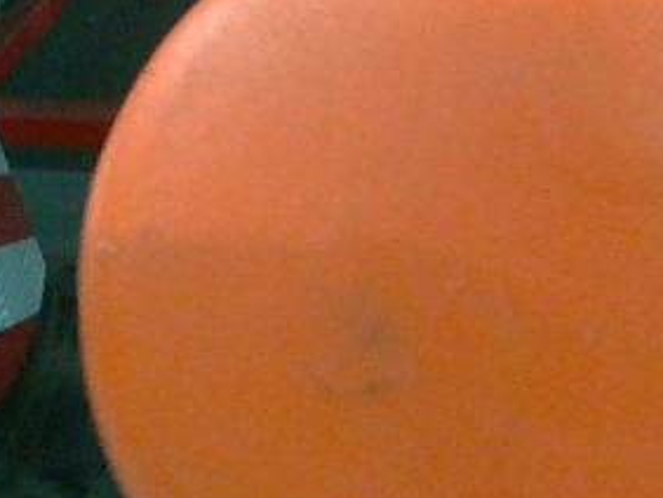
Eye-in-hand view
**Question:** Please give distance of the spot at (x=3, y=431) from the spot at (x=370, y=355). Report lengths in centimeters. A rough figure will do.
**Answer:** It comes to 73 cm.

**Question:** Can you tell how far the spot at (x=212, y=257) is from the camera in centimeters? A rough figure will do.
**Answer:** I'd say 7 cm.

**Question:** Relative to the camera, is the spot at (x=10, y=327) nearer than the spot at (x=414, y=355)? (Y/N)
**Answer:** N

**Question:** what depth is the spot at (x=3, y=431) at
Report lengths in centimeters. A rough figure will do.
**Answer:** 75 cm from the camera.

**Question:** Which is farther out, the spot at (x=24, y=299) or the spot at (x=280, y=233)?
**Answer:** The spot at (x=24, y=299) is further away.

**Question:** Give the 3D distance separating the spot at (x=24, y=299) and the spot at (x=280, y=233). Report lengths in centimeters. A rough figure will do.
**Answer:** ~76 cm

